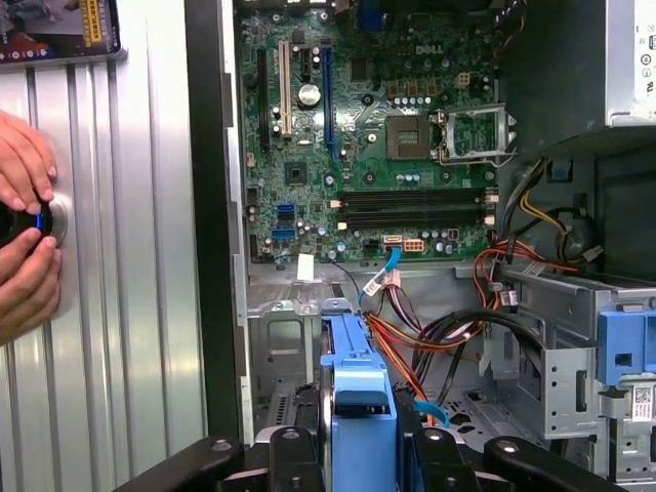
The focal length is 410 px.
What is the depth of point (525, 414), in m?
0.360
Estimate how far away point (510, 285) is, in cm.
37.2
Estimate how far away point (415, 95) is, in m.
0.394
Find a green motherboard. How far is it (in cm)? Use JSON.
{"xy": [346, 181], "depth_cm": 39.9}
